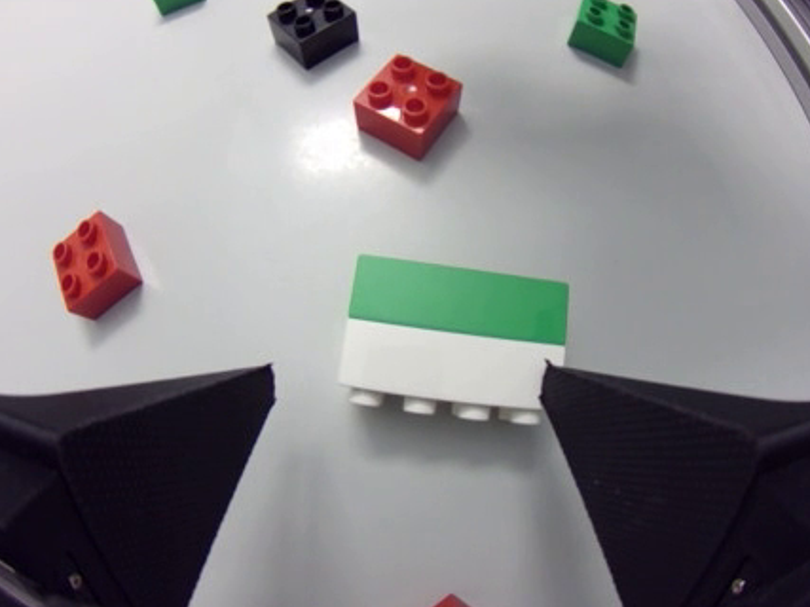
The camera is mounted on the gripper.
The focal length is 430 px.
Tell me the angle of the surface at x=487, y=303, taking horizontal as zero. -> 1 deg
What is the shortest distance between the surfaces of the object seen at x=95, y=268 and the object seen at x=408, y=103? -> 4.1 in
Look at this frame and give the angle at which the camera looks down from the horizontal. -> 78 deg
